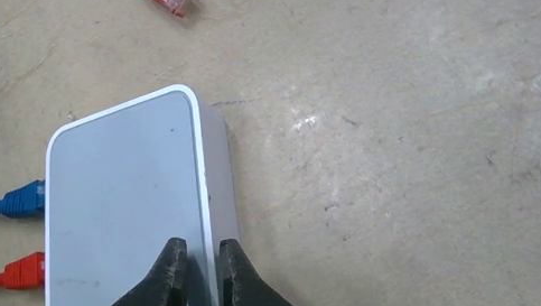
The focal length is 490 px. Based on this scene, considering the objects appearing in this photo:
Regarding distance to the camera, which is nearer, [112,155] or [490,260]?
[490,260]

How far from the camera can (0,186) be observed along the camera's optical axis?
22.0 centimetres

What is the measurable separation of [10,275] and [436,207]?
16.7cm

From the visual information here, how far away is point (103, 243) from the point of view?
0.160 metres

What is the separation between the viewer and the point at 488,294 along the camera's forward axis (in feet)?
0.452

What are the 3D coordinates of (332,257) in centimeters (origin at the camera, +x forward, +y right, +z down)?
(15.5, 1.9, 3.3)

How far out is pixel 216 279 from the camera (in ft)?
0.466

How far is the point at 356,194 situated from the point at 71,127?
11.0 cm

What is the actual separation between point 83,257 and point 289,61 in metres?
0.102

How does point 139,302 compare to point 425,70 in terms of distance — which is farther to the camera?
point 425,70

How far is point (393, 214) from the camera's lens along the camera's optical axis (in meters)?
0.153

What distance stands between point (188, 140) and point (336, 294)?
0.223 feet

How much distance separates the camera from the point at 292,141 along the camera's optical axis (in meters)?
0.173

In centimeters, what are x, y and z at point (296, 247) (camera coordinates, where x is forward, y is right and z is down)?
(16.0, 0.8, 3.1)

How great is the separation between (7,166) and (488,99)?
204 mm

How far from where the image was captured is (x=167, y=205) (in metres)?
0.155

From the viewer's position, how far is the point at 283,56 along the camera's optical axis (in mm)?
185

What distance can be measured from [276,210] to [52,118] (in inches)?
4.83

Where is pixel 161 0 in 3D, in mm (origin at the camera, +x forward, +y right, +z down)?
(203, -45, -63)

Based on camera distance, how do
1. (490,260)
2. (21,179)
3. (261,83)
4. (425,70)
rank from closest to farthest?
(490,260)
(425,70)
(261,83)
(21,179)

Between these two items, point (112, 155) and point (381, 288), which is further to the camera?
point (112, 155)

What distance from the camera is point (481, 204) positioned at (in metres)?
0.146

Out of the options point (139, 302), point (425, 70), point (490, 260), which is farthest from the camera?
point (425, 70)
